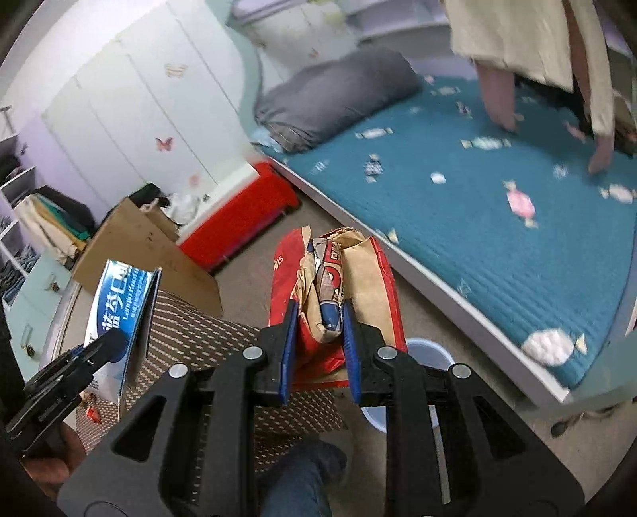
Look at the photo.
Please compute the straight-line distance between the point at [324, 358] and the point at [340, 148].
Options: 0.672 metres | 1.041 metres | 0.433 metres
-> 1.041 metres
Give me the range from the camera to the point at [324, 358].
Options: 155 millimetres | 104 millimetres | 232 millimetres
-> 104 millimetres
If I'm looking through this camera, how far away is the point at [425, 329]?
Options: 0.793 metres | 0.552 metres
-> 0.793 metres
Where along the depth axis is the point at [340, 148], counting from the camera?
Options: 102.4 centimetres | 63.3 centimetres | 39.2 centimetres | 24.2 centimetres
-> 102.4 centimetres
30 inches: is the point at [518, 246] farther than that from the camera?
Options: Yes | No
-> No
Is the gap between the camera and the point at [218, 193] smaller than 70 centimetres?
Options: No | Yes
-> No
